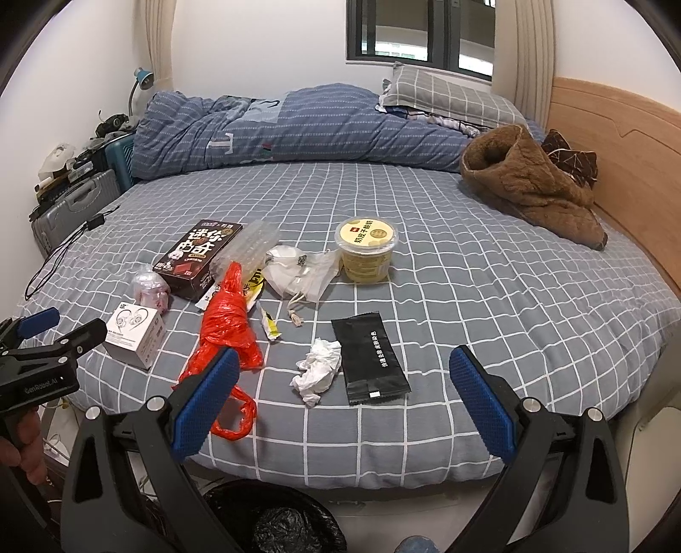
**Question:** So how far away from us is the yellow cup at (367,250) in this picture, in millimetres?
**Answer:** The z-distance from the camera to the yellow cup at (367,250) is 331 millimetres.

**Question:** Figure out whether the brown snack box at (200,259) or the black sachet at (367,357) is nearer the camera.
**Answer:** Between the brown snack box at (200,259) and the black sachet at (367,357), the nearer to the camera turns out to be the black sachet.

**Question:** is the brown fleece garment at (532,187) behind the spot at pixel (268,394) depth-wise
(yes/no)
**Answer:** yes

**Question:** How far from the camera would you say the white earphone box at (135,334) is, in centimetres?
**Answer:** Along the camera's viewing axis, the white earphone box at (135,334) is 23.1 centimetres out.

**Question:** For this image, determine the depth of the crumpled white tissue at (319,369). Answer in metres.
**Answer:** Measured from the camera, the crumpled white tissue at (319,369) is 0.221 metres away.

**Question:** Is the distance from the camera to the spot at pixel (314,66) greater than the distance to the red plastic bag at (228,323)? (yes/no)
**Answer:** yes

